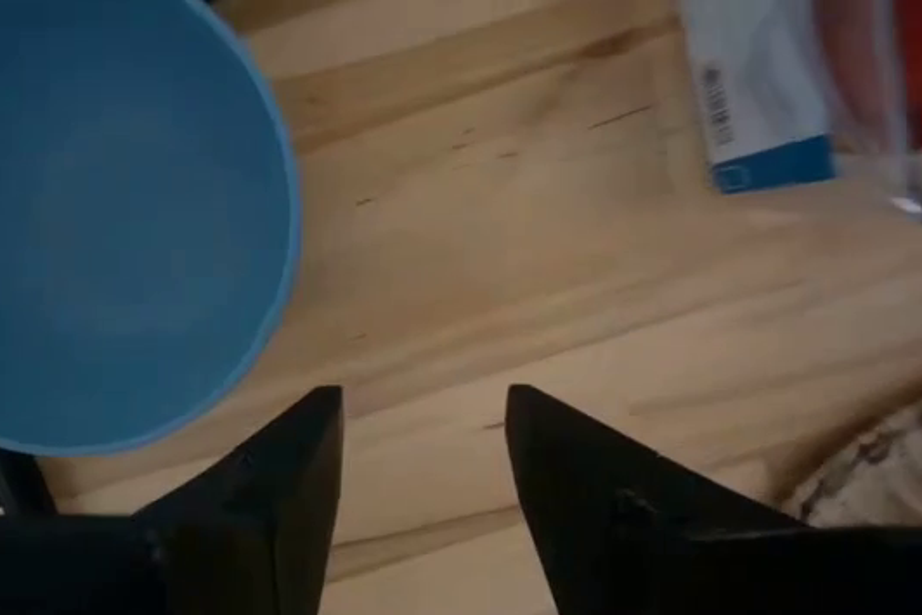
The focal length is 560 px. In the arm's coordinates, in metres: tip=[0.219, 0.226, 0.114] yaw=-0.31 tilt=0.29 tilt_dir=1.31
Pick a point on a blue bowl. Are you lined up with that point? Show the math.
Blue bowl: at (61, 187)
Spot straight below the gripper: (413, 343)
Error right in the image ~ -0.134 m
Error up in the image ~ 0.062 m
Image right, in the arm's axes = (cos(yaw), sin(yaw)) = (cos(-0.31), sin(-0.31)) = (0.952, -0.305)
Image up, in the arm's axes = (-sin(yaw), cos(yaw)) = (0.305, 0.952)
Move = error right * image right + error up * image up = -0.134 * (0.952, -0.305) + 0.062 * (0.305, 0.952) = (-0.109, 0.100) m
New position = tip + move = (0.219, 0.226) + (-0.109, 0.100) = (0.110, 0.326) m
Length of the move = sqrt((-0.109)**2 + 0.100**2) = 0.148 m
Lined up (within 0.02 m)? 0.148 >= 0.02, so no
